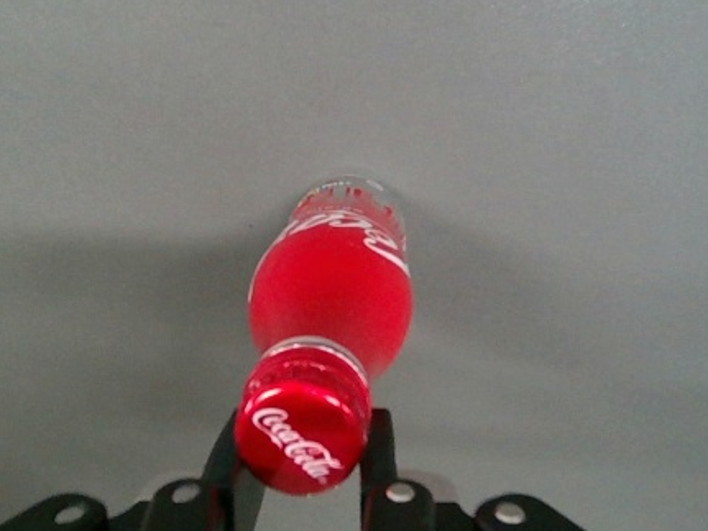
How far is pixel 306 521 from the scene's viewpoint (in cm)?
35.4

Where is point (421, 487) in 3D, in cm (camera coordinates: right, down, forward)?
(1.2, 3.9, 11.3)

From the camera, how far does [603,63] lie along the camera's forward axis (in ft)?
0.915

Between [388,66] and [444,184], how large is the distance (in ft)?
0.198

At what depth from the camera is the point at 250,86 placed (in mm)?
288

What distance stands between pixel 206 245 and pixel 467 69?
15.0 centimetres

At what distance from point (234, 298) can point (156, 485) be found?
11.9 cm

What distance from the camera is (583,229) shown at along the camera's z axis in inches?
11.84

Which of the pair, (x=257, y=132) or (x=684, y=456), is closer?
(x=257, y=132)

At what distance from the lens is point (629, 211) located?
297 millimetres

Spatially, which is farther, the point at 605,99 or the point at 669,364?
the point at 669,364

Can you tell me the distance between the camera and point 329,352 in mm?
136

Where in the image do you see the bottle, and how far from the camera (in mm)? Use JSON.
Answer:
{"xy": [331, 301], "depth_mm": 165}

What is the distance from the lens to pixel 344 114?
11.41 inches

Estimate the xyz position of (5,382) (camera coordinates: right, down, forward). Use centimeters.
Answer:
(-18.7, 6.3, 33.8)

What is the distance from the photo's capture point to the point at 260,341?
0.559 feet

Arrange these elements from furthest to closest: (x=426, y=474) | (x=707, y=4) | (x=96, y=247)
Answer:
(x=426, y=474), (x=96, y=247), (x=707, y=4)

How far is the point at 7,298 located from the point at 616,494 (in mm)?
334
